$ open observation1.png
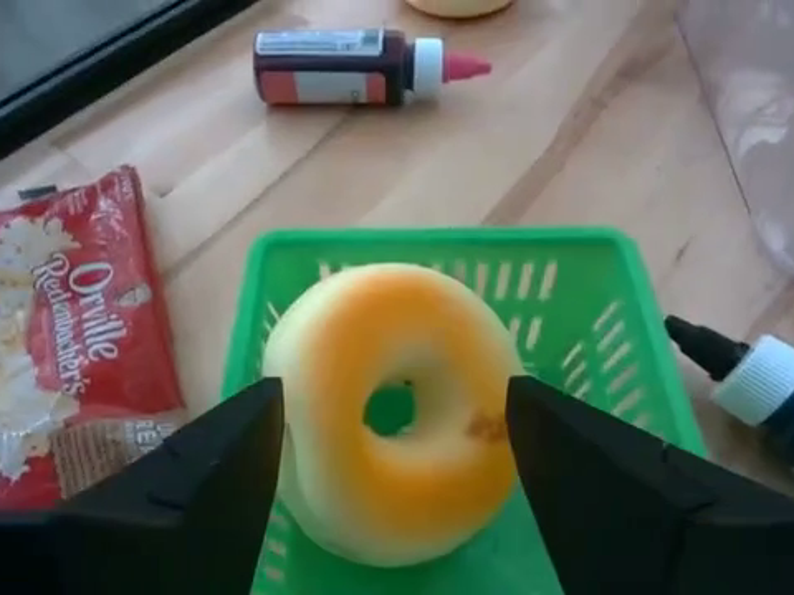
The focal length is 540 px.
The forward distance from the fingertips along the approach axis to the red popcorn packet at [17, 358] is 2.9in.
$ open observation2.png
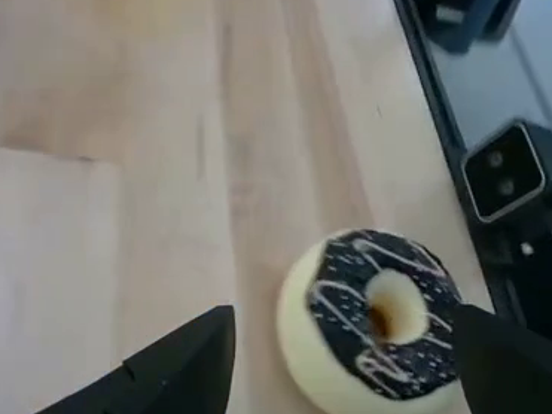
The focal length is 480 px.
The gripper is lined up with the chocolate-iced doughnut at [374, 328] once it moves 0.6in right and 1.5in down.
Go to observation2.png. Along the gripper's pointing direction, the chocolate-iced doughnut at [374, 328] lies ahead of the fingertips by 2.5in.
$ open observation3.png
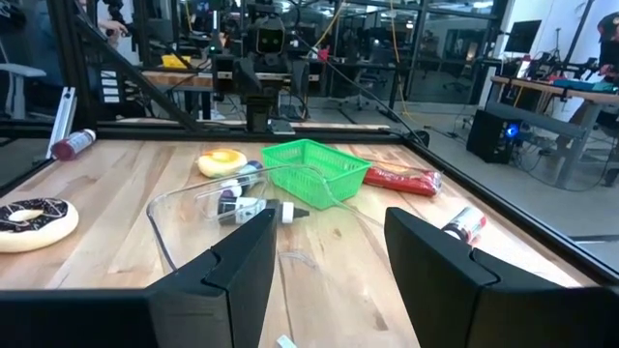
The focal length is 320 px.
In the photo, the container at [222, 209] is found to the left of the gripper.
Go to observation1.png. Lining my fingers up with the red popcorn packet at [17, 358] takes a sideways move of 5.0in left.
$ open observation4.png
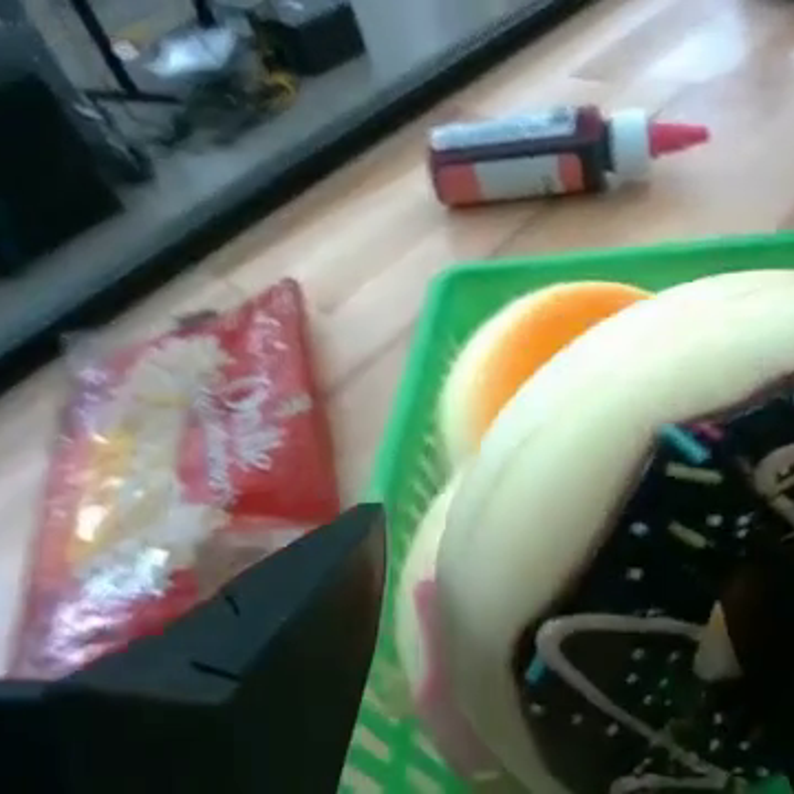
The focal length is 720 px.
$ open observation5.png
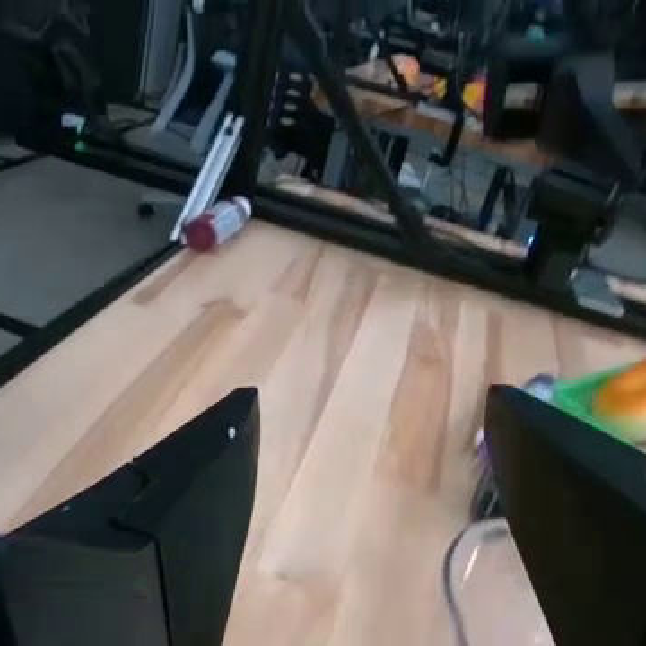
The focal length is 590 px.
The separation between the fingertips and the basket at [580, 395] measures 13.1in.
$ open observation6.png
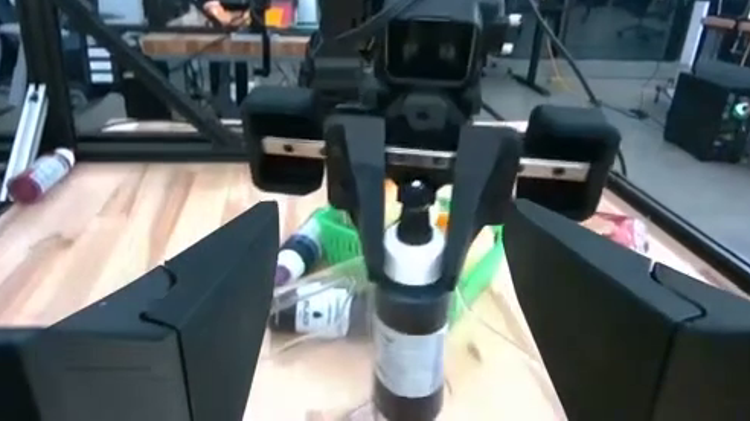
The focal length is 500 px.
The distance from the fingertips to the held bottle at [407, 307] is 4.1in.
